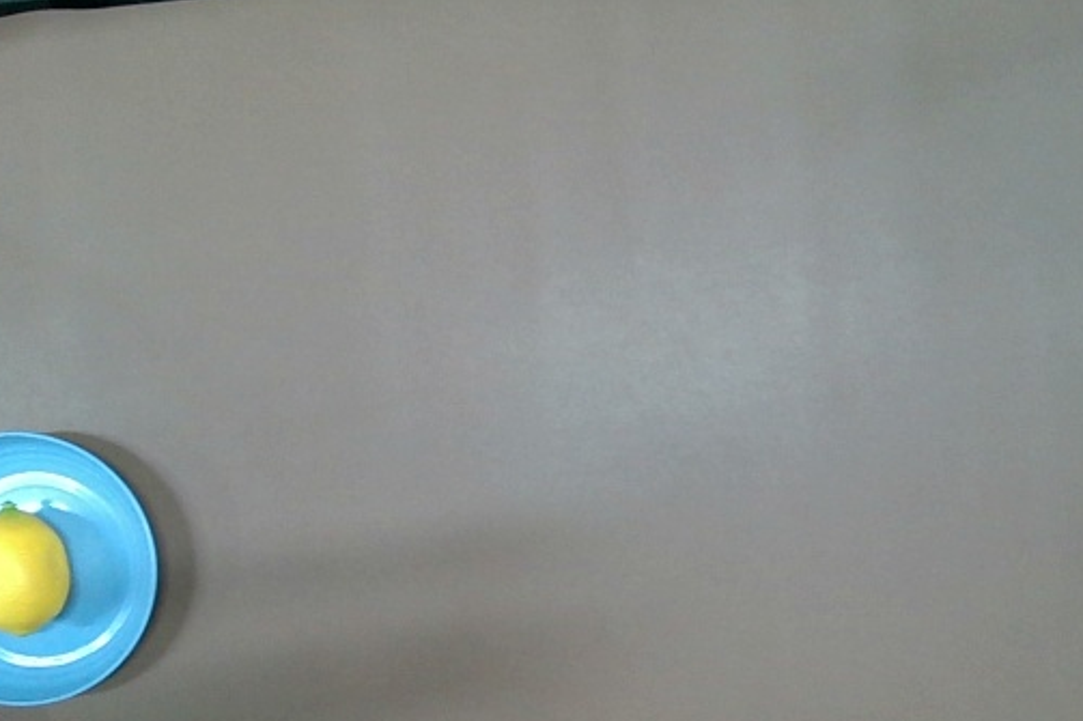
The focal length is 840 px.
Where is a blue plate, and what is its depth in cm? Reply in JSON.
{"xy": [33, 472], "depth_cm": 60.4}
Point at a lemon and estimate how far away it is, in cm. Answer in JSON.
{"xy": [16, 567], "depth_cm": 55.6}
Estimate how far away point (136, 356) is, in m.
0.612
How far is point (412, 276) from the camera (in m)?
0.611
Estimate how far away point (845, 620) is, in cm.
62.2
